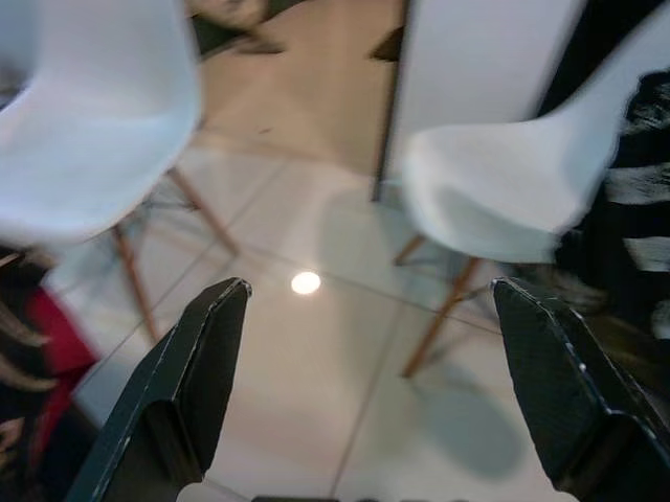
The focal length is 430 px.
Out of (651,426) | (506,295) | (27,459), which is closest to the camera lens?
(651,426)

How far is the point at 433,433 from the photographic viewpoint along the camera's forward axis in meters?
0.862

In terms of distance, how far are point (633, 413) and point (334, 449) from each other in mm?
863

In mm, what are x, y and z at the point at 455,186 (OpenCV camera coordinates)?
(225, -121, 809)

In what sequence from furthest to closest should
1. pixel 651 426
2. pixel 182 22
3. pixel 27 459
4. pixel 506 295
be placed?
pixel 182 22, pixel 27 459, pixel 506 295, pixel 651 426

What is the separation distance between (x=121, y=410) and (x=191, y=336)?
0.055ft

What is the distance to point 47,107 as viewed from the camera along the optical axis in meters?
0.878

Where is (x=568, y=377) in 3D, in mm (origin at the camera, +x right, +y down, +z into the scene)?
(42, 23, 77)

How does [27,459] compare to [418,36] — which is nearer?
[27,459]

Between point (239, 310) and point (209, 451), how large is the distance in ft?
0.109

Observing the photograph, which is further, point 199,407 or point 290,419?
point 290,419

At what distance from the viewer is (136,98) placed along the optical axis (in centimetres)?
88.3

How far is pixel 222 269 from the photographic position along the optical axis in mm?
1164

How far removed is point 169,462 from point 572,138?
965 millimetres

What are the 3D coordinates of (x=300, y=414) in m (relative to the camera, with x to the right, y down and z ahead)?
(-0.075, 0.343, 0.886)

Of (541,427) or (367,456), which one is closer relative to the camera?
(541,427)

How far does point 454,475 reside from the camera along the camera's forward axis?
81.1cm

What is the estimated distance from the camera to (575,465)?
7.4 centimetres

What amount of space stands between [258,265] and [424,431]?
0.601 m

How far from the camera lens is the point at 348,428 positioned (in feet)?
2.848

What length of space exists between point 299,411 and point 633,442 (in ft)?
2.917

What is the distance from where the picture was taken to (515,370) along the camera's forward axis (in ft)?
0.324

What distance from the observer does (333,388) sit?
3.031ft
